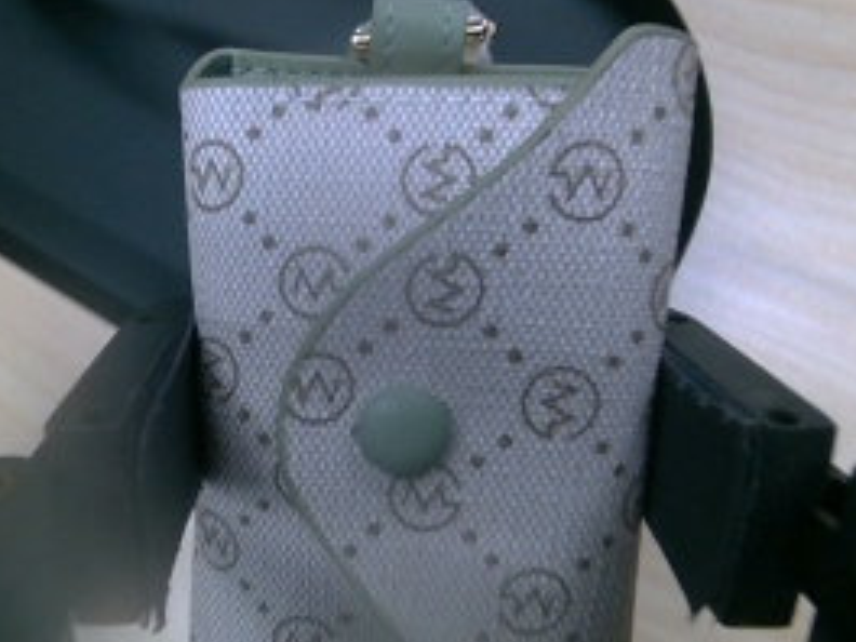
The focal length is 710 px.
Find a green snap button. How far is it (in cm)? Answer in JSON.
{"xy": [403, 426], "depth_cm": 7.7}
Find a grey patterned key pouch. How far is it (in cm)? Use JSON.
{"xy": [439, 192], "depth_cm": 7.4}
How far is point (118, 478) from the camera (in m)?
0.067
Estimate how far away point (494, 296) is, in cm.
7.5
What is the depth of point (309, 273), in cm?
7.8
